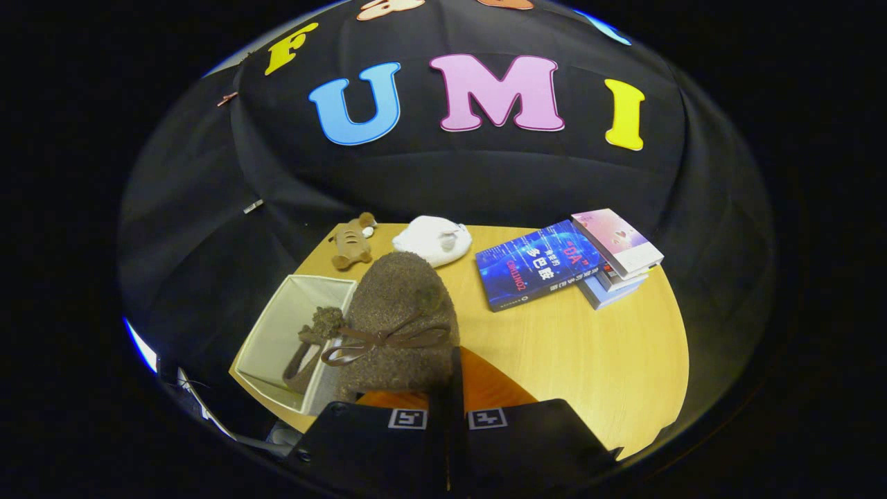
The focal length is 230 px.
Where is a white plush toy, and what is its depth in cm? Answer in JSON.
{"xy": [433, 239], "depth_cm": 52.7}
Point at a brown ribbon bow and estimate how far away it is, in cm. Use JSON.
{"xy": [378, 341], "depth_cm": 12.4}
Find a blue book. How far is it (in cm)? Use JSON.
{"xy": [537, 267], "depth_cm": 45.9}
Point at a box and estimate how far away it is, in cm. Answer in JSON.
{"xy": [277, 333], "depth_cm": 33.6}
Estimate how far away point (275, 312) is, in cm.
34.3
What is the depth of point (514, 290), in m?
0.441
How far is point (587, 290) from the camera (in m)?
0.436
